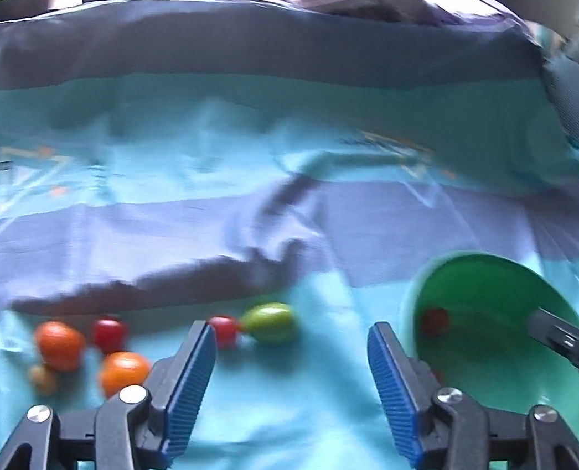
the spot at 453,337 compared to the spot at 453,403, nearer ... The spot at 453,403
farther-by the spot at 553,190 vs the spot at 318,228 ... 15.5 cm
est. distance the spot at 301,145 to the spot at 453,337 ... 34.1 cm
depth offset the spot at 301,145 relative to the spot at 48,350 ... 29.9 cm
